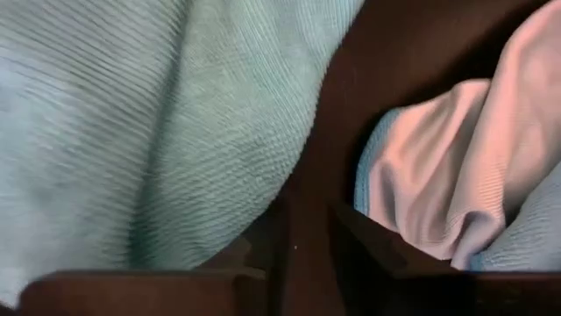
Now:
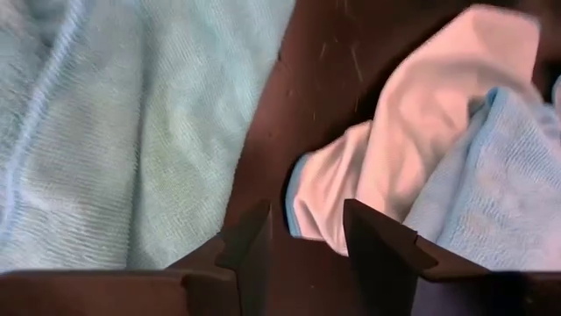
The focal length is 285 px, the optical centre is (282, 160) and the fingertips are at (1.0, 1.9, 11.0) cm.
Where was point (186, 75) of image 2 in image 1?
out of view
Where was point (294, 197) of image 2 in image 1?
[373, 163]
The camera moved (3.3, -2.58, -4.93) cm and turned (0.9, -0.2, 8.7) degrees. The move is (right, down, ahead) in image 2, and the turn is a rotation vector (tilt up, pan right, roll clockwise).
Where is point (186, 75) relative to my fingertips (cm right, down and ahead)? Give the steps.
Match in image 1: out of view, so can't triangulate
Estimated depth ≈ 14.3 cm
Right of the camera = (x − centre x) × depth / focal length = (186 − 282) × 14.3 / 285 = -4.8 cm
Down from the camera = (y − centre y) × depth / focal length = (75 − 160) × 14.3 / 285 = -4.3 cm
From the fingertips = (right, down, depth) − fingertips = (-4.8, -4.3, 14.3) − (1.0, 1.9, 11.0) = (-5.8, -6.2, 3.3) cm
If I closed now, would that point be between the fingertips? no
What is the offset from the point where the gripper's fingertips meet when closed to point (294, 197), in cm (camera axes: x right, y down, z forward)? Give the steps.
Match in image 1: (373, 163)
Lens distortion: small
Corrected for the turn = (373, 163) rotated by (-0.9, 0.2, -8.7) degrees = (374, 154)
Shift in x = 374 − 294 = 80 px
Pixels from centre = 374 − 282 = 92 px
Depth = (focal length × move right − pixels from centre × move ahead) / shift = (285 × 3.3 − 92 × (-4.93)) / 80 = (940.5 − (-453.56)) / 80 = 1394.06 / 80 = 17.4 cm
Right of the camera = (x − centre x) × depth / focal length = (294 − 282) × 17.4 / 285 = 0.7 cm
Down from the camera = (y − centre y) × depth / focal length = (197 − 160) × 17.4 / 285 = 2.3 cm
From the fingertips = (right, down, depth) − fingertips = (0.7, 2.3, 17.4) − (1.0, 1.9, 11.0) = (-0.3, 0.4, 6.4) cm
If I closed now, would that point be between the fingertips? no
